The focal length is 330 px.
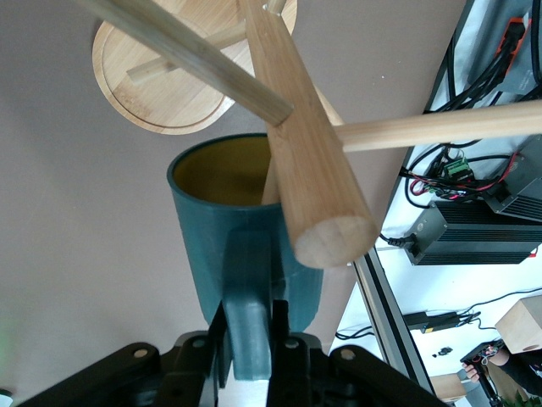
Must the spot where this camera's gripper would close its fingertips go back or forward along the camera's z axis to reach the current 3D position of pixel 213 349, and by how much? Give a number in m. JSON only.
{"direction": "back", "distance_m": 0.049}

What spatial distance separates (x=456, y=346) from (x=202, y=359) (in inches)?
54.01

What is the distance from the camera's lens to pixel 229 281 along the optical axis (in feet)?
0.390

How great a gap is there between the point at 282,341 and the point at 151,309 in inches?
25.14

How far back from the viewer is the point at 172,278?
0.610 meters

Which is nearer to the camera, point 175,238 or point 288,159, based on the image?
point 288,159

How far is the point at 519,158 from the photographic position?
488 mm

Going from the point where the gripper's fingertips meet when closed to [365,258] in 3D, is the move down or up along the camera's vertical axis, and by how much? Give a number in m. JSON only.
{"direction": "down", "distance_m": 0.029}

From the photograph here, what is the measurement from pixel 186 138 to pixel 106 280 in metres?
0.346

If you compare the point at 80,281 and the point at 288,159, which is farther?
the point at 80,281

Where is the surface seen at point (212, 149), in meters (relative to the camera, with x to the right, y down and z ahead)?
(-0.035, -0.033, 0.186)

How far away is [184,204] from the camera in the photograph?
0.135m

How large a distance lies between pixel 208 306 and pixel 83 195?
1.167 ft

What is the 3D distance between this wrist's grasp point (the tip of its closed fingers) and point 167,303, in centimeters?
57.0

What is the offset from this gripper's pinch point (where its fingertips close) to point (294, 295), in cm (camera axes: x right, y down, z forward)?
(2.1, -1.8, -0.1)

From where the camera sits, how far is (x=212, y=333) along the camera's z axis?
127 mm

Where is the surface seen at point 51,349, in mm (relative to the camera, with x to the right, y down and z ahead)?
(-519, 333, 759)

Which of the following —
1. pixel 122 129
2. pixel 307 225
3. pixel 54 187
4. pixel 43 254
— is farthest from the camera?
pixel 43 254

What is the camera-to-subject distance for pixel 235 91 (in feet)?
0.314

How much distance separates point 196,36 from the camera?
0.082m

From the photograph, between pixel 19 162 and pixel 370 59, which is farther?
pixel 19 162

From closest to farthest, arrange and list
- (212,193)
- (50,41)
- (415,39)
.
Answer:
(212,193), (50,41), (415,39)

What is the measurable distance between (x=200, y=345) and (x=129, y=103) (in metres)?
0.302

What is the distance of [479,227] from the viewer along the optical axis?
21.17 inches

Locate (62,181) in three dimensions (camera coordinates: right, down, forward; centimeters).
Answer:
(-26.9, -3.3, 41.4)

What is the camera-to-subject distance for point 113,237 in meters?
0.506

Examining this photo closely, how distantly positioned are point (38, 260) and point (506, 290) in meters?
1.083
